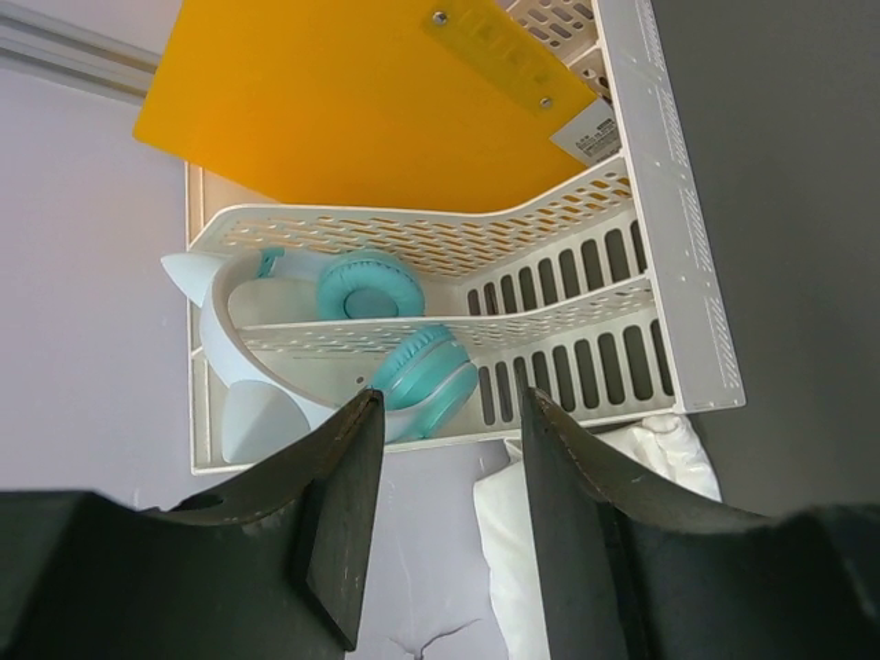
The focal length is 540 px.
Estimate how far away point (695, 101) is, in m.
0.390
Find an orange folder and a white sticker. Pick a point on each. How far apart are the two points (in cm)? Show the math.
Orange folder: pixel (404, 103), depth ~ 34.5 cm
White sticker: pixel (587, 138), depth ~ 36.6 cm
Offset in the image plane ~ 12.4 cm
Depth offset = 36.6 - 34.5 = 2.1 cm
Total distance = sqrt(offset in the image plane**2 + depth offset**2) = sqrt(12.4**2 + 2.1**2) = 12.6 cm
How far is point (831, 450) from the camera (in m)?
0.317
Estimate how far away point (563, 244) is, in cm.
46.9
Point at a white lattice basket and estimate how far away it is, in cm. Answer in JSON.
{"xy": [591, 340], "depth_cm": 44.2}
